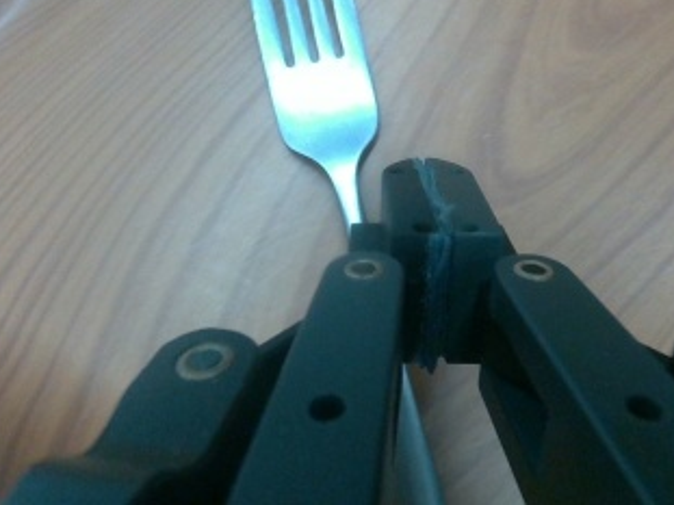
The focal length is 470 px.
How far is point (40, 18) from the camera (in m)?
0.107
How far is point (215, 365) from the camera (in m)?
0.062
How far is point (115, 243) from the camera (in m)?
0.105
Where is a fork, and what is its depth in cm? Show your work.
Location: (321, 89)
Endpoints: (276, 111), (371, 90)
Size in the image = √((371 − 276)² + (111 − 90)²) = 97 px
Actual size ≈ 2.3 cm
Distance = focal length × actual size / size in the image = 470 × 2.3 / 97 = 11.1 cm
